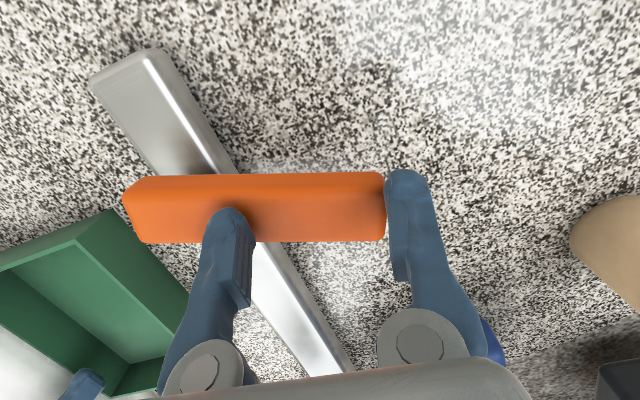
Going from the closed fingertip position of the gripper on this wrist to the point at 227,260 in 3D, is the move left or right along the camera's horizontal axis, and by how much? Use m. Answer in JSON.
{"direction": "left", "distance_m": 0.030}

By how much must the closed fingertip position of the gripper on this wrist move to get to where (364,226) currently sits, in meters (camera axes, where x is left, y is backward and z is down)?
(-0.022, -0.006, 0.007)

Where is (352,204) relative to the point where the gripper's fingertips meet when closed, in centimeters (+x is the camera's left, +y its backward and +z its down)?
(-1.6, 0.0, -0.3)

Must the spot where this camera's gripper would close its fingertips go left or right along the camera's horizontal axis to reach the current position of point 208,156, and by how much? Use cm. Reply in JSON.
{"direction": "left", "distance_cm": 6.0}

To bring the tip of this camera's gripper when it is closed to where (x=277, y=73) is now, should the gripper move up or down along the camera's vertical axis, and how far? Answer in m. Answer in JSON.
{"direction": "up", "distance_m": 0.073}

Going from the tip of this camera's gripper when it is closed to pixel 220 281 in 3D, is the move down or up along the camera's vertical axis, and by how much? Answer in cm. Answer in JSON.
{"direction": "down", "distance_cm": 2.1}

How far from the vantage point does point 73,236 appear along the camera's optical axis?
0.18 m

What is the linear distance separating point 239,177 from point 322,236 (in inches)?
1.87

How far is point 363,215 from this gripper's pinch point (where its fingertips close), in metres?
0.02

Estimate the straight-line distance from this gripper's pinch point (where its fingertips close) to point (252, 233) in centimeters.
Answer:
2.9

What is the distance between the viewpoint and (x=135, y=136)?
0.15 metres

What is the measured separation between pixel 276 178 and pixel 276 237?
2.7 cm

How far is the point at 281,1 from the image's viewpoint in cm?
13.8

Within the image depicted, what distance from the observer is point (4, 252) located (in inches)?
8.59

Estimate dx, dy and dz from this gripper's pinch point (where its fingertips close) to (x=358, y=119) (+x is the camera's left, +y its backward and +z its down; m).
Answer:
(-0.024, -0.043, -0.051)

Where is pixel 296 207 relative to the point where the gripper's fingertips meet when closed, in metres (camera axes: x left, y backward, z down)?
(0.008, -0.002, -0.001)

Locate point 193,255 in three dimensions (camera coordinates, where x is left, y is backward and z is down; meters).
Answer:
(0.099, -0.223, 0.043)

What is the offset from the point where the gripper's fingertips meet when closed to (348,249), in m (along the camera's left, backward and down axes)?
(-0.023, -0.093, 0.033)

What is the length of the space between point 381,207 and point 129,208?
0.11 metres

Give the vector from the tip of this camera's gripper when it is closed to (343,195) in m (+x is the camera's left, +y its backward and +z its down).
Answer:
(-0.012, 0.001, -0.007)
